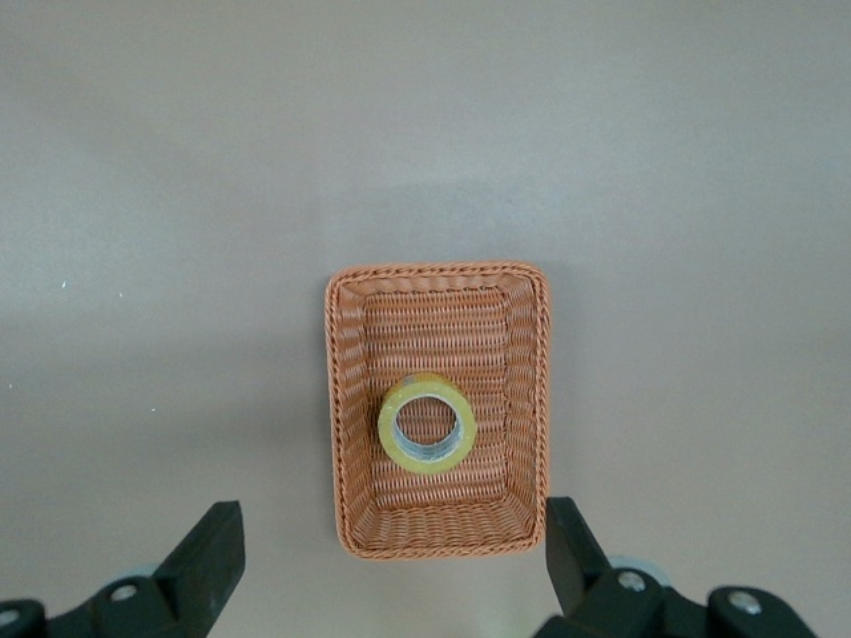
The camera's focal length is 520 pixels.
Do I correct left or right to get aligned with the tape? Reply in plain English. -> Right!
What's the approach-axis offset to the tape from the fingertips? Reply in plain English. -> The tape is 0.418 m ahead.
